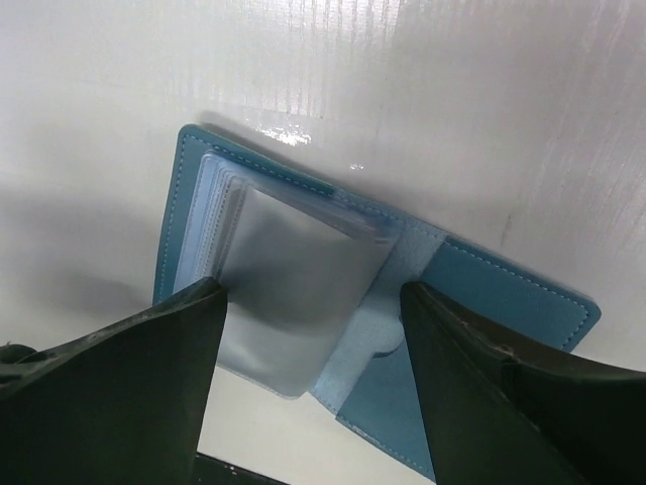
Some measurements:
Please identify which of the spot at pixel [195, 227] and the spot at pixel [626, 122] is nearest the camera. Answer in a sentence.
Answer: That would be the spot at pixel [626, 122].
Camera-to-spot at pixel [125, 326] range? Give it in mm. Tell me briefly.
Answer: Maybe 90 millimeters.
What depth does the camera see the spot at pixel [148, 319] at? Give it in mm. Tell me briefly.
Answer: Roughly 95 millimeters.
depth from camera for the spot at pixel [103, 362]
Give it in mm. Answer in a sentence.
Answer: I'd estimate 71 millimeters.
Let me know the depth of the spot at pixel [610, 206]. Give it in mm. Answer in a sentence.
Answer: Its depth is about 124 millimeters.
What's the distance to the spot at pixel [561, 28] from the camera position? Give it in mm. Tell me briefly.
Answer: Maybe 106 millimeters.
